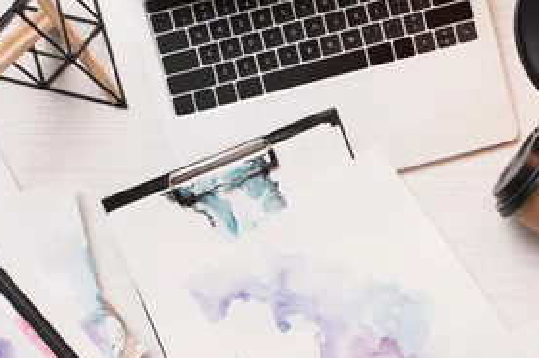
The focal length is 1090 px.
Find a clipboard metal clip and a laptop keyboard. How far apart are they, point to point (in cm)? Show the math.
Clipboard metal clip: pixel (216, 164), depth ≈ 93.4 cm
Laptop keyboard: pixel (312, 22), depth ≈ 93.3 cm
Difference across the image ≈ 14.6 cm
Depth difference = 93.4 - 93.3 = 0.1 cm
Distance = √(difference across the image² + depth difference²) = √(14.6² + 0.1²) = 14.6 cm
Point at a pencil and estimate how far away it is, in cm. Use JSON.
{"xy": [56, 14], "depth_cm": 88.0}
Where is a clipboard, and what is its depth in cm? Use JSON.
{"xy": [179, 324], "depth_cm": 93.4}
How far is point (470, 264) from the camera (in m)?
0.939
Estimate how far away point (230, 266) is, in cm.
93.5
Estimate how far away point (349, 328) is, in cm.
92.6
